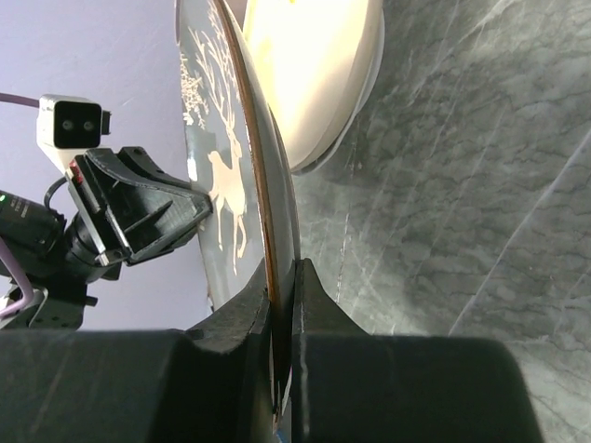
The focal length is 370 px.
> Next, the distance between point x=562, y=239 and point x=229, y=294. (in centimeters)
~19.3 cm
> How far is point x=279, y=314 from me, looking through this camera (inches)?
~4.0 in
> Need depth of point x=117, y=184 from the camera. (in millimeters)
~304 mm
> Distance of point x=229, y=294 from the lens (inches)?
~9.9 in
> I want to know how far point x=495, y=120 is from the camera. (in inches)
~7.3 in
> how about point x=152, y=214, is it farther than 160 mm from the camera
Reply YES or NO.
YES
